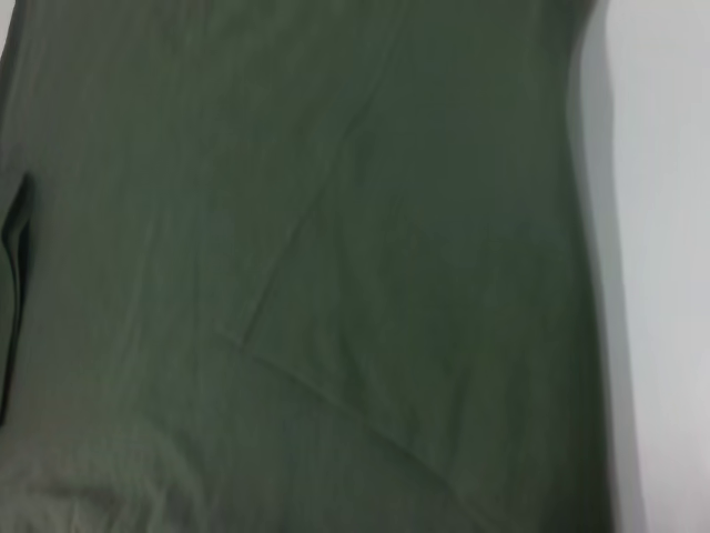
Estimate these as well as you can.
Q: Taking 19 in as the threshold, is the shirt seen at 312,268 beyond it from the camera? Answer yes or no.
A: no
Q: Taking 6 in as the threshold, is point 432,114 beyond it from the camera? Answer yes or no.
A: yes
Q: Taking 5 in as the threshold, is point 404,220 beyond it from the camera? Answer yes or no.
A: yes
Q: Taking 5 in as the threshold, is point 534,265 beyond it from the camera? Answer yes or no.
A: yes
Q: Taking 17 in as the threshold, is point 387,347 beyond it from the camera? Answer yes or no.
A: no
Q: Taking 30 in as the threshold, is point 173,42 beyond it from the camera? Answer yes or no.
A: no
